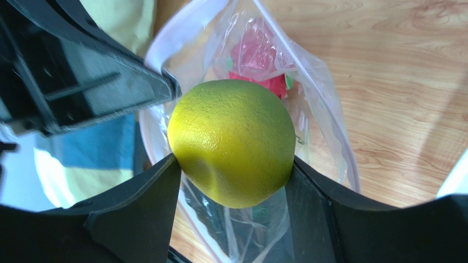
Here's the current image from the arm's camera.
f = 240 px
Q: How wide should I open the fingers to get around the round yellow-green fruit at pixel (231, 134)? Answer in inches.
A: 2.6
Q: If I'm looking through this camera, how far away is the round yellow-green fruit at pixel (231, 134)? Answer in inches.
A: 4.4
